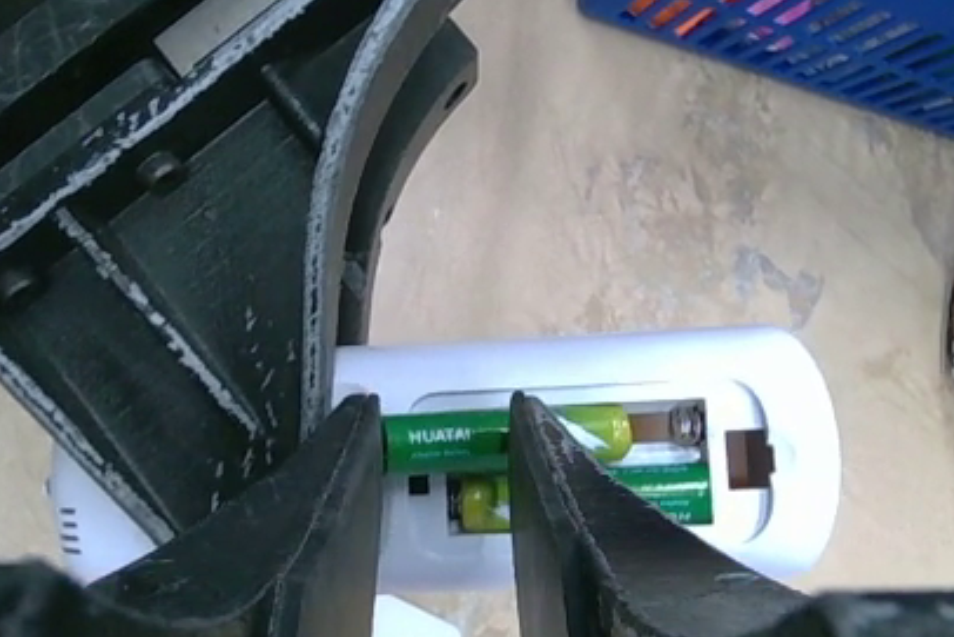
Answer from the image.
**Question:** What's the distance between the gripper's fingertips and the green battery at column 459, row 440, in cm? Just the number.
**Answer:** 0.7

